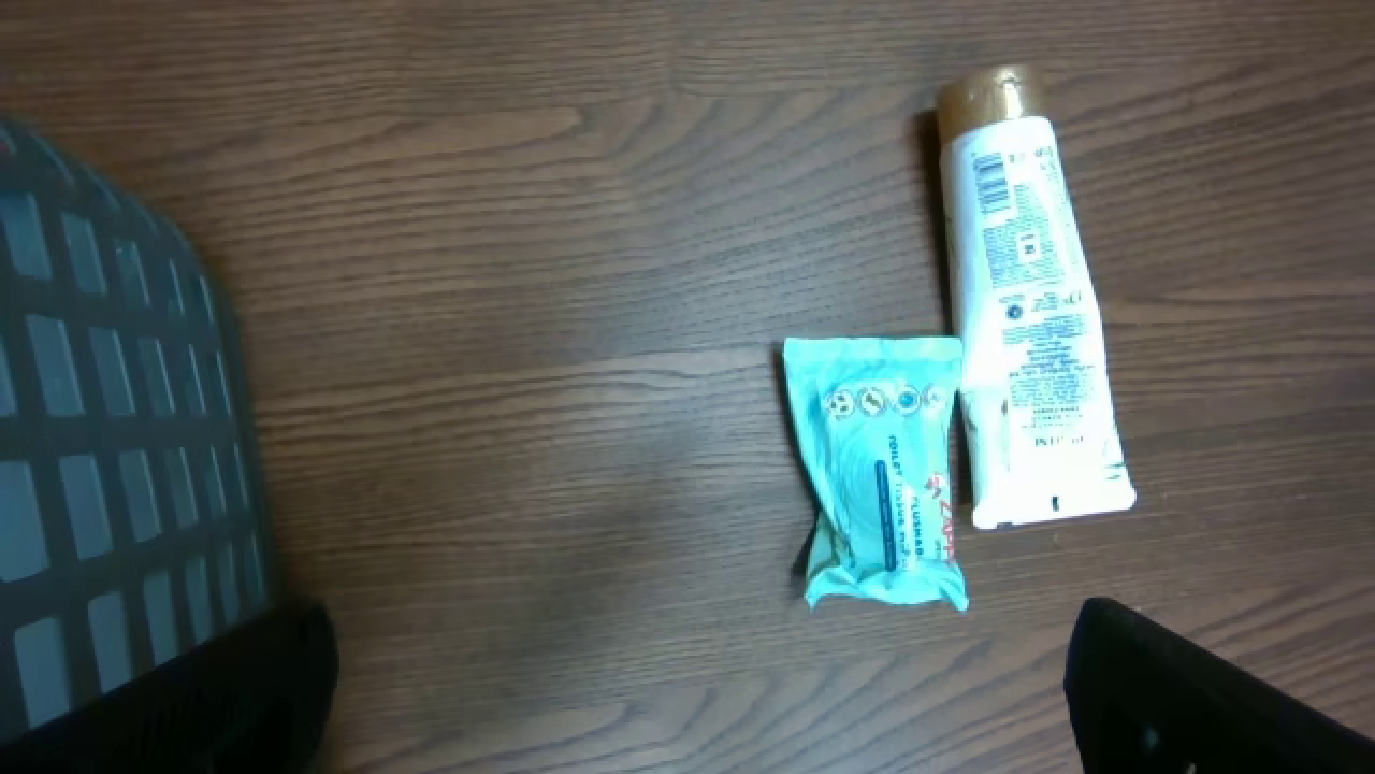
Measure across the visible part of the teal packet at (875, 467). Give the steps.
Actual size ≈ 12.1 cm
Edges: (872, 338), (879, 600)
Size in pixels = sqrt((879 - 872)^2 + (600 - 338)^2) = 262 px
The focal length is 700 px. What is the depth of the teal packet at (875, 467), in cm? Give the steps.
Distance = focal length * actual size / size in pixels = 700 * 12.1 / 262 = 32.3 cm
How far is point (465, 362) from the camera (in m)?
0.33
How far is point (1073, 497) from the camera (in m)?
0.32
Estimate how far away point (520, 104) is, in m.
0.33
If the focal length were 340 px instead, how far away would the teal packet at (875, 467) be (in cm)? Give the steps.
Distance = focal length * actual size / size in pixels = 340 * 12.1 / 262 = 15.7 cm
